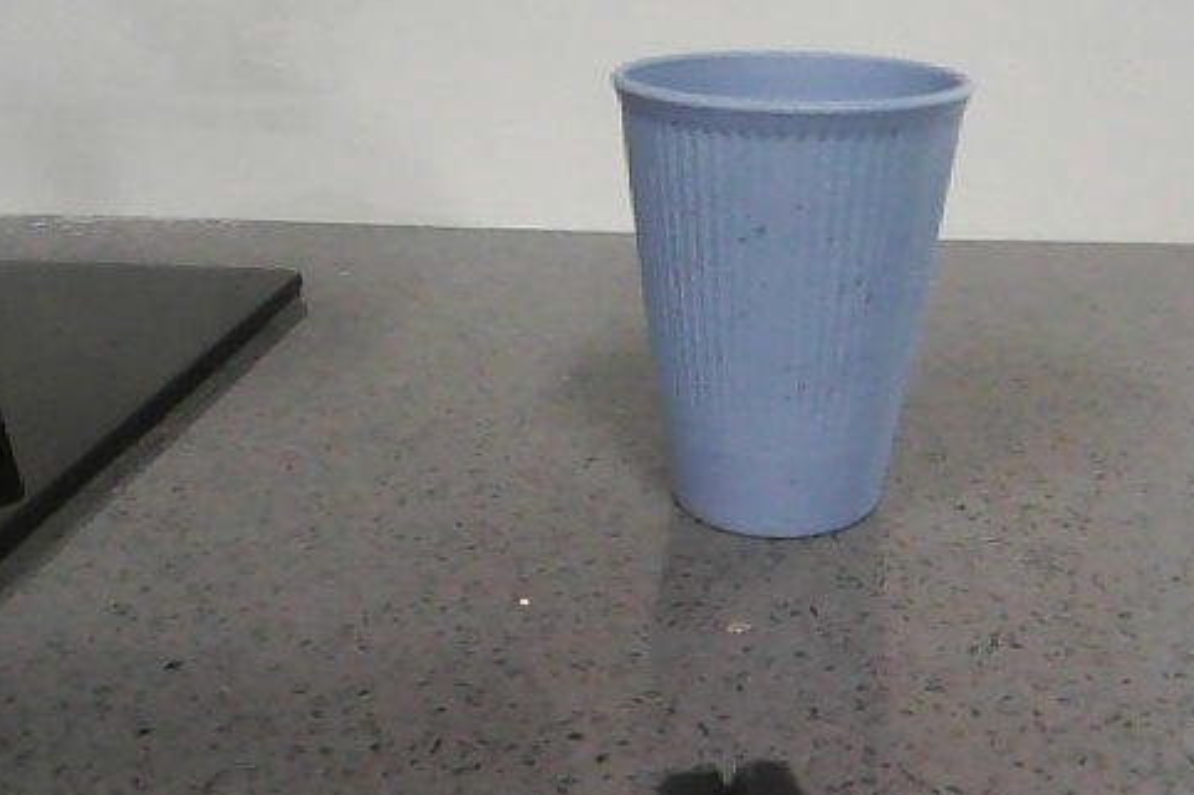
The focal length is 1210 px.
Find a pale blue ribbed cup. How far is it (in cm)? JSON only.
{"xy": [786, 286], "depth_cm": 26.5}
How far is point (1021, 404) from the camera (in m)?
0.391
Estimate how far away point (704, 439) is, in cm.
29.6
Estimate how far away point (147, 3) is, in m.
0.522
